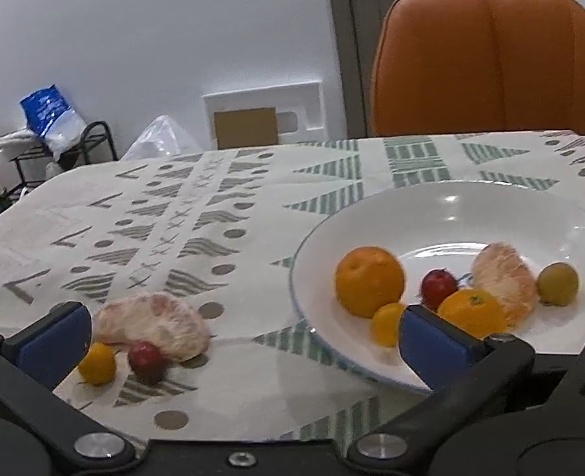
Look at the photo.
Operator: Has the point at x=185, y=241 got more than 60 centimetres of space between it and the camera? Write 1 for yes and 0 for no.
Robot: 0
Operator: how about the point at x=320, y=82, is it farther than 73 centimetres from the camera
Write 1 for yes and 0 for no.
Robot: 1
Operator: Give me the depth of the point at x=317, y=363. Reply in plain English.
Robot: Somewhere near 26 centimetres.
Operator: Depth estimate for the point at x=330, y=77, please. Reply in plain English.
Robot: That's 169 centimetres.
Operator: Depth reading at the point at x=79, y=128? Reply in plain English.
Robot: 184 centimetres or so.
